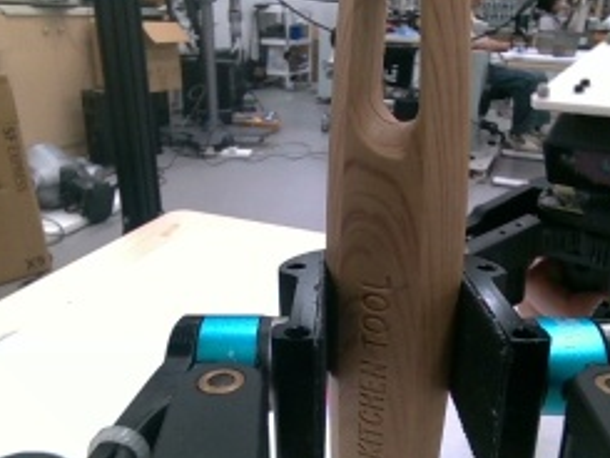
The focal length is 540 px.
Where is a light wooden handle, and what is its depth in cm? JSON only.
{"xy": [397, 163], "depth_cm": 8.5}
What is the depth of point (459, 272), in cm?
9.4
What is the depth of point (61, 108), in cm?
297.8
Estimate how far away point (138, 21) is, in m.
1.262
